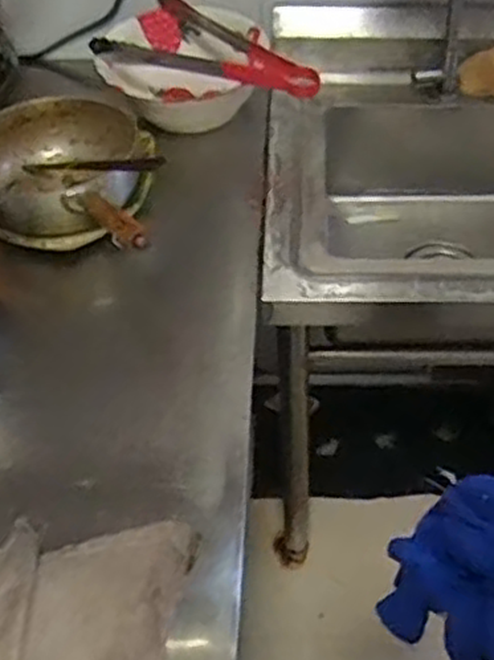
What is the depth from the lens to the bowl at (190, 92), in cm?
112.2
